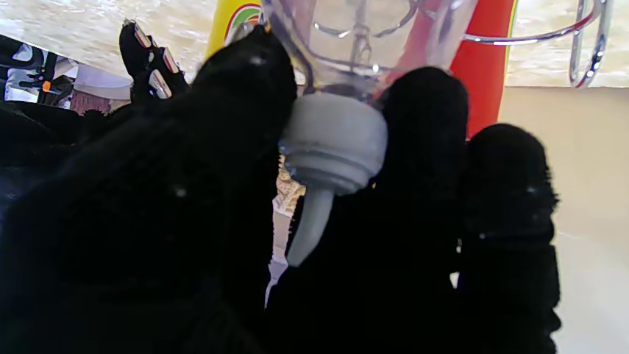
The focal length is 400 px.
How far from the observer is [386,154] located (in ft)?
0.35

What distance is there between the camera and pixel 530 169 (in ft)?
0.34

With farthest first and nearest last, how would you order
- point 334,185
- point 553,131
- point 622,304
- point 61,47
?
point 61,47, point 553,131, point 622,304, point 334,185

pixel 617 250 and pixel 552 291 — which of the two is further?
pixel 617 250

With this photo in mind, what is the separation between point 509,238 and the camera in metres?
0.11

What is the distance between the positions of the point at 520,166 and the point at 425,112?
0.03 meters

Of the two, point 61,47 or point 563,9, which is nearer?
point 563,9

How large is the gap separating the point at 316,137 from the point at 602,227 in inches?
15.80

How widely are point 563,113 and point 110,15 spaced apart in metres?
0.51

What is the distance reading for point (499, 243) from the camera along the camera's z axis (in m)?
0.11

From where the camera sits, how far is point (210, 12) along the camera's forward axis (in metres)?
0.39

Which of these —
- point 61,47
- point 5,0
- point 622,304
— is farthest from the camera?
point 61,47

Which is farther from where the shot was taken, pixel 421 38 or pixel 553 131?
pixel 553 131

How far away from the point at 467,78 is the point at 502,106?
0.31m

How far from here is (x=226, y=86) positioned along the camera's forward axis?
0.08 metres

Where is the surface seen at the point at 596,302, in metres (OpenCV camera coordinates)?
(0.255, 0.113, 0.382)

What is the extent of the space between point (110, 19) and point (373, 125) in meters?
0.48

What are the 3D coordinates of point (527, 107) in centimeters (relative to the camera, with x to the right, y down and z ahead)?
(22.6, -7.4, 44.0)

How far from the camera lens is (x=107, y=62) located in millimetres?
695

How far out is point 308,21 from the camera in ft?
0.35

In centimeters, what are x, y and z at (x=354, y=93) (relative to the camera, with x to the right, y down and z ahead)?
(1.0, -2.2, 10.6)

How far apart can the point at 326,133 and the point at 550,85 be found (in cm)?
38.4

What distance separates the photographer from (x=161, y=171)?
63 mm
